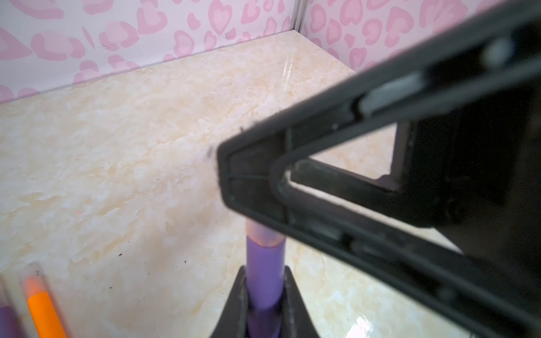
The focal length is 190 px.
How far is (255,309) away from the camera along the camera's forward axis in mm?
67

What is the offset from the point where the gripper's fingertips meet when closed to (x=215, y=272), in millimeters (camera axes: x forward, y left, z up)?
(148, 61, -73)

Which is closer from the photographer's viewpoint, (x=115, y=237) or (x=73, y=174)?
(x=115, y=237)

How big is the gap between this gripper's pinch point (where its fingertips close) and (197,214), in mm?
209

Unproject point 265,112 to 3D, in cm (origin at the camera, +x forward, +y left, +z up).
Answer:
(41.1, -0.5, 11.3)

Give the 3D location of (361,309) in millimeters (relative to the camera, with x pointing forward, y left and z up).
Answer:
(240, -125, -167)

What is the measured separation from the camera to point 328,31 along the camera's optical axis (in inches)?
24.35

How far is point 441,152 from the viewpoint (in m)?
0.070

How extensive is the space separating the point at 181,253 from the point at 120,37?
460 millimetres

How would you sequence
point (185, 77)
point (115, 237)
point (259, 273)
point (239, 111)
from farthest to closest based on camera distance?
point (185, 77), point (239, 111), point (115, 237), point (259, 273)

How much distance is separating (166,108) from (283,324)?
1.360 feet

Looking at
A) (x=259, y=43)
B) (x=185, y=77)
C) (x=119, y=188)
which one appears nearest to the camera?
(x=119, y=188)

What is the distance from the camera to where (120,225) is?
0.258 metres

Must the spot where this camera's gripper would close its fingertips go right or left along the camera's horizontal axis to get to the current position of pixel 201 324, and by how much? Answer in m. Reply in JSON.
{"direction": "left", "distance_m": 0.069}

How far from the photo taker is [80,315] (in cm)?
20.5

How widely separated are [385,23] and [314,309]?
0.638m

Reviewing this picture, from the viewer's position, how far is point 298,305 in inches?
2.40

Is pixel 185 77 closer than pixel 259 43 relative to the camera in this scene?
Yes

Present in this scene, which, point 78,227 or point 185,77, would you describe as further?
point 185,77

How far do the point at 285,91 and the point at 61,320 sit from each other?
1.622 ft

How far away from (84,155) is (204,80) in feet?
0.885

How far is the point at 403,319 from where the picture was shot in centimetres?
24.0

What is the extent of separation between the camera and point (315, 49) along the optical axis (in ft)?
1.952

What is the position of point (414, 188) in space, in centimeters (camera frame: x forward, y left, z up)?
(7.5, -6.0, -0.7)

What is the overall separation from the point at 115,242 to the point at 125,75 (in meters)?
0.357

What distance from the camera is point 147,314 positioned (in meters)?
0.213

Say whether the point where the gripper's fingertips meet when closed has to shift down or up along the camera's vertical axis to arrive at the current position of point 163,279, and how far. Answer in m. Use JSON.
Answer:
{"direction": "down", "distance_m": 0.076}
